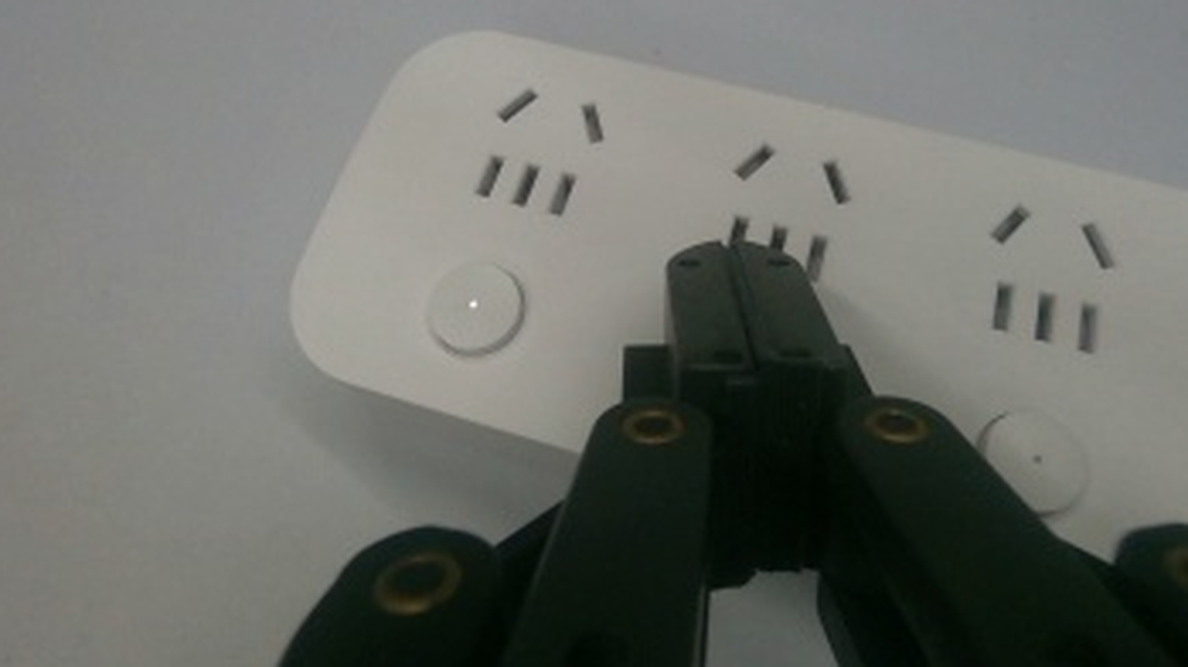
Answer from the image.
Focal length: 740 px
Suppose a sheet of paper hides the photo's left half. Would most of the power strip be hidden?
No.
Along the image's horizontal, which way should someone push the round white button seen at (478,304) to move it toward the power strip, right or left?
Right.
